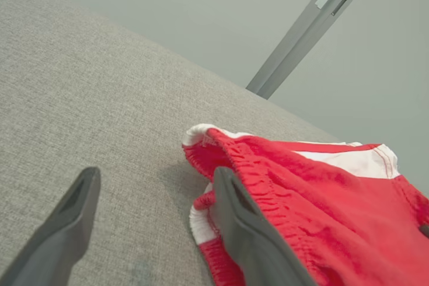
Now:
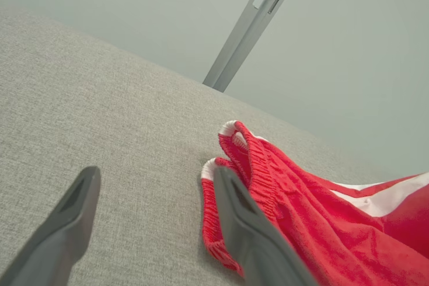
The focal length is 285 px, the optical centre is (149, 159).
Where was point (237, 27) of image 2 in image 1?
[294, 28]
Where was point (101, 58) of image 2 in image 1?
[149, 62]
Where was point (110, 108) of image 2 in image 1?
[163, 135]
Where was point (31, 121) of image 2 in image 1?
[65, 155]
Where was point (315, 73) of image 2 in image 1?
[377, 87]
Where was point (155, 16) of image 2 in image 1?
[202, 10]
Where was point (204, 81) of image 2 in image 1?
[249, 86]
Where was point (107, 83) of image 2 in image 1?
[157, 98]
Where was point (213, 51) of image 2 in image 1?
[263, 54]
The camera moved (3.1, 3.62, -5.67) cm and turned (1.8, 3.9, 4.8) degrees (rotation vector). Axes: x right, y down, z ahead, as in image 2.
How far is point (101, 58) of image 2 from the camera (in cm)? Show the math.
Match in image 1: (149, 62)
Lens distortion: small
Corrected for the turn = (149, 62) rotated by (-1.8, -3.9, -4.8) degrees = (122, 73)
Shift in x = 122 - 101 = 21 px
Pixels from centre = 122 - 149 = -27 px
Depth = (focal length * move right - pixels from centre * move ahead) / shift = (285 * 3.1 - (-27) * (-5.67)) / 21 = (883.5 - 153.09) / 21 = 730.41 / 21 = 34.8 cm
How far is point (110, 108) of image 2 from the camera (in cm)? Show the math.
Match in image 1: (163, 135)
Lens distortion: small
Corrected for the turn = (163, 135) rotated by (-1.8, -3.9, -4.8) degrees = (142, 144)
Shift in y = 144 - 108 = 36 px
Pixels from centre = 144 - 159 = -15 px
Depth = (focal length * move down - pixels from centre * move ahead) / shift = (285 * 3.62 - (-15) * (-5.67)) / 36 = (1031.7 - 85.05) / 36 = 946.65 / 36 = 26.3 cm
